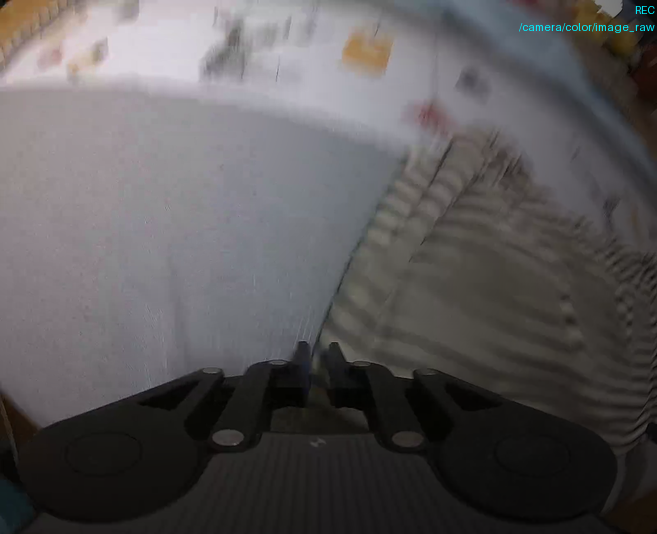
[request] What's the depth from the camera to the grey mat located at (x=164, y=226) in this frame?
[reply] The picture puts the grey mat located at (x=164, y=226) at a depth of 20.5 cm.
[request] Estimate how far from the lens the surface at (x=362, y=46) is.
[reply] The picture puts the surface at (x=362, y=46) at a depth of 32.2 cm.
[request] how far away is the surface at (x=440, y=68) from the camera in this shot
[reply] The z-distance from the camera to the surface at (x=440, y=68) is 34.1 cm.
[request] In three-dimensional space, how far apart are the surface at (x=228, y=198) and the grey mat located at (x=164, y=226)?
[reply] The distance from the surface at (x=228, y=198) to the grey mat located at (x=164, y=226) is 5.5 cm.
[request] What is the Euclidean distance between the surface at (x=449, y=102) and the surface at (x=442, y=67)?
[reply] The estimated distance from the surface at (x=442, y=67) to the surface at (x=449, y=102) is 9.3 cm.
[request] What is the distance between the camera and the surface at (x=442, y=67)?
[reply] Seen from the camera, the surface at (x=442, y=67) lies at a depth of 34.4 cm.
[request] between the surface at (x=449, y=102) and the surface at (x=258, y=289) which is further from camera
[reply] Between the surface at (x=449, y=102) and the surface at (x=258, y=289), the one lying at greater depth is the surface at (x=449, y=102).
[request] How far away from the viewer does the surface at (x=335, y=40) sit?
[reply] The picture puts the surface at (x=335, y=40) at a depth of 31.6 cm.
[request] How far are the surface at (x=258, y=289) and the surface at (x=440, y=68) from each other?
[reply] A straight line from the surface at (x=258, y=289) to the surface at (x=440, y=68) would be 40.3 cm long.
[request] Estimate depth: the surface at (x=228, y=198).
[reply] The z-distance from the camera to the surface at (x=228, y=198) is 22.1 cm.
